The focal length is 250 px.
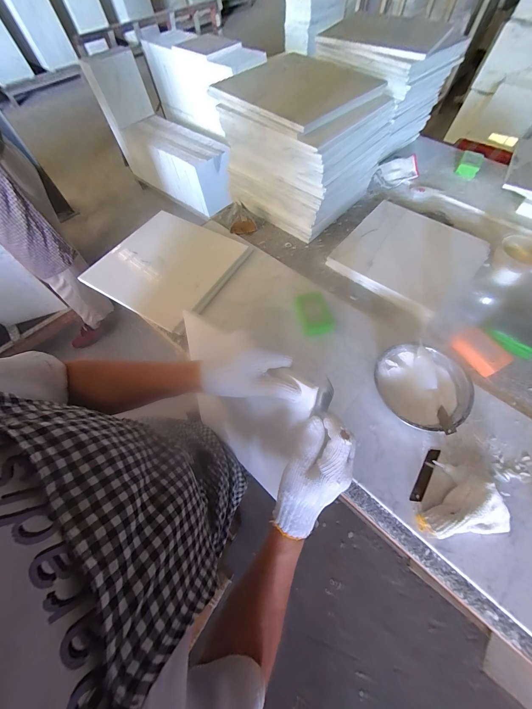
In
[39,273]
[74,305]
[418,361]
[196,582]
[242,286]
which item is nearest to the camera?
[196,582]

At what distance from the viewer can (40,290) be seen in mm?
1219

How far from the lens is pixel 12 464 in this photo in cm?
18.1

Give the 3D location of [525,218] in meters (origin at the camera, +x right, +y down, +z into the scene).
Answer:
(0.741, -0.390, 0.723)

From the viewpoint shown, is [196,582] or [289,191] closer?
[196,582]

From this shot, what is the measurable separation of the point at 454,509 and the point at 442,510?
0.02 m

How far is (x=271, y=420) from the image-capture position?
38.1 centimetres

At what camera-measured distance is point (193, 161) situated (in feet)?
5.10

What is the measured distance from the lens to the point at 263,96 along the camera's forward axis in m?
0.56

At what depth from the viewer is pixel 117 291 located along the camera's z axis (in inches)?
23.23

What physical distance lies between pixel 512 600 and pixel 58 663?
534 mm

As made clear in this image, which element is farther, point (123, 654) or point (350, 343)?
point (350, 343)

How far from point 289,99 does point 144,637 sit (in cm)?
86.8

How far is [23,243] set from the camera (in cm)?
102.2

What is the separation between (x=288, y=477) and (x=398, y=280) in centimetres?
54.6

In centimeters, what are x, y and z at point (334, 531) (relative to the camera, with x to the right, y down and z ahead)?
(28.8, 74.3, 105.7)

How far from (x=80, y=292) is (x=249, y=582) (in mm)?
1421

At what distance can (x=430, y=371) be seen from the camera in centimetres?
45.9

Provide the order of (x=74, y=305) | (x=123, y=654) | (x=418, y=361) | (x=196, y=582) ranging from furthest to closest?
(x=74, y=305), (x=418, y=361), (x=196, y=582), (x=123, y=654)

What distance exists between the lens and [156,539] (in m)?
0.21

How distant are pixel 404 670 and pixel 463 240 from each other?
1391mm

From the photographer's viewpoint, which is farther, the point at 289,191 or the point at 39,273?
the point at 39,273

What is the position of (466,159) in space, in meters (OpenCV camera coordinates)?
(0.638, -0.622, 0.805)
